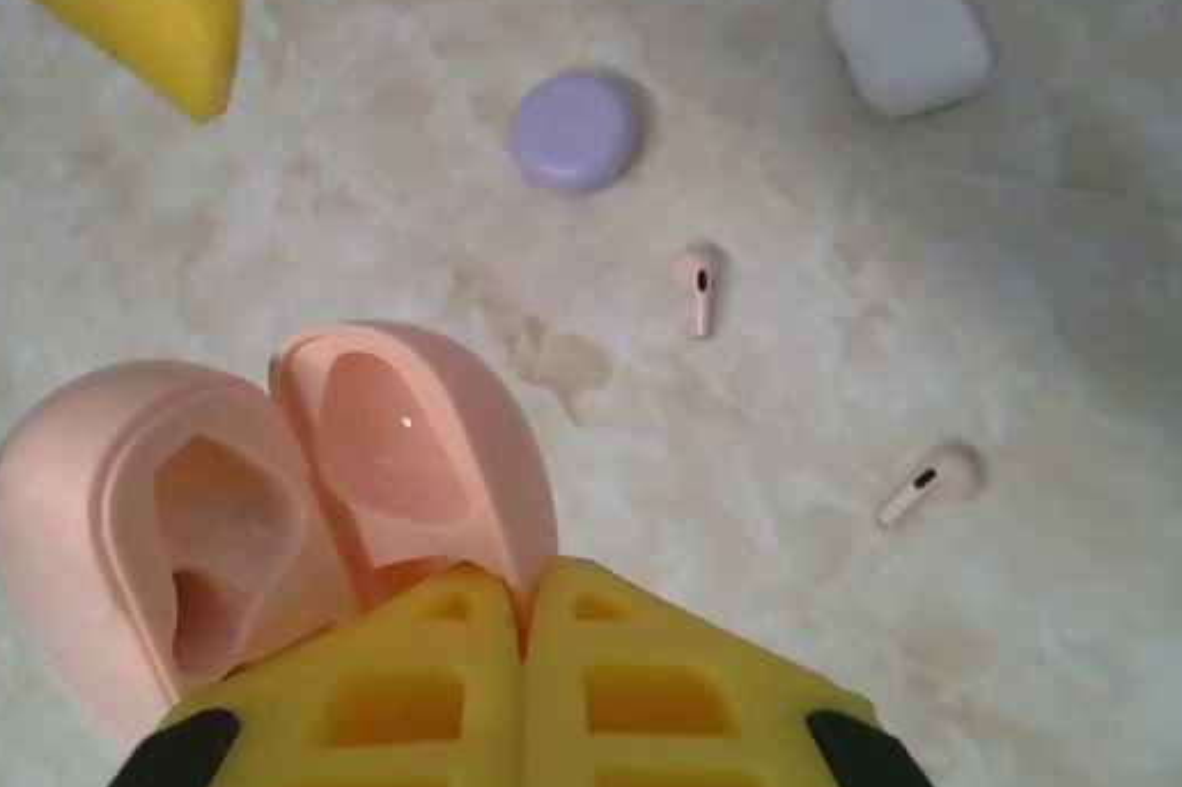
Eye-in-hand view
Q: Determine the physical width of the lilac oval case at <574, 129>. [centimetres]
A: ~4.9 cm
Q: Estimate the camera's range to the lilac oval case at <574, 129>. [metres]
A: ~0.342 m
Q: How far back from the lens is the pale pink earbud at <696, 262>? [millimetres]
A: ~319 mm
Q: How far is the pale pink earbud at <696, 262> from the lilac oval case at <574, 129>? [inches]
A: ~2.7 in
